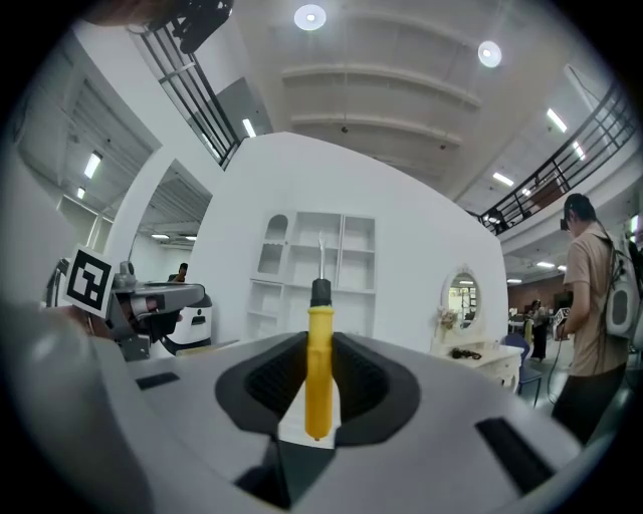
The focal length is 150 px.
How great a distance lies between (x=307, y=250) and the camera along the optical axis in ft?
4.165

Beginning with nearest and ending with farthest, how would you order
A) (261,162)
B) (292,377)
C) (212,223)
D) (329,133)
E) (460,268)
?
(292,377) < (460,268) < (212,223) < (261,162) < (329,133)

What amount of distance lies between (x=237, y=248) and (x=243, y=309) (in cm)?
63.6

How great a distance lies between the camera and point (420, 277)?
1.285m

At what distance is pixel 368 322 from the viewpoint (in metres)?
1.125

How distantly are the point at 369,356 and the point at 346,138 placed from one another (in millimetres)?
5523

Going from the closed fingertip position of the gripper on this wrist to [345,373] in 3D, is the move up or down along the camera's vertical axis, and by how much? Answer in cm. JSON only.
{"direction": "down", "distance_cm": 2.2}

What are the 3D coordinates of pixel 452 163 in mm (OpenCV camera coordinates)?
(4360, -3183, 3665)

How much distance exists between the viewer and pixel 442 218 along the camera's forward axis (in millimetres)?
1453

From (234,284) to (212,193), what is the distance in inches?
57.35

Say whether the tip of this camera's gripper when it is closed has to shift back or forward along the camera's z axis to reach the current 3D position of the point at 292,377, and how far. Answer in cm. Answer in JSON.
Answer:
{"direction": "back", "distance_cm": 2.3}

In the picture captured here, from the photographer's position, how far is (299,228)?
143.3cm

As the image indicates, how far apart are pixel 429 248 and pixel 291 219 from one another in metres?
1.374

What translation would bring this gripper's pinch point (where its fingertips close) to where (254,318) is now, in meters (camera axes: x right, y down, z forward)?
(-0.559, 0.455, 1.031)

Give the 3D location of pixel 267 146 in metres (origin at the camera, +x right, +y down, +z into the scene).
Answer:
(-0.865, -1.742, 1.972)

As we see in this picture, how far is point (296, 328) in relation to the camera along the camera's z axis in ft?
4.032

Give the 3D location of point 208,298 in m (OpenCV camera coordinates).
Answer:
(-1.029, 0.371, 1.142)

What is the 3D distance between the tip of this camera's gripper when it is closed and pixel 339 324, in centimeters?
123.5

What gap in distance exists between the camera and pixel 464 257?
4.298 ft

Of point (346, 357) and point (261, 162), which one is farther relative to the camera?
point (261, 162)

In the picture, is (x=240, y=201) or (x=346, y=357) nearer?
(x=346, y=357)

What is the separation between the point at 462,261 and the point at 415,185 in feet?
3.463

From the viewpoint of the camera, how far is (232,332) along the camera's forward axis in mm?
1233

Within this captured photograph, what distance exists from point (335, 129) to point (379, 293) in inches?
199.74

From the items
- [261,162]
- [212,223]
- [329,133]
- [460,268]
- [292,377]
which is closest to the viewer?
[292,377]

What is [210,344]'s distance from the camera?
1.089m

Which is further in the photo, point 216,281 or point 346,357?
point 216,281
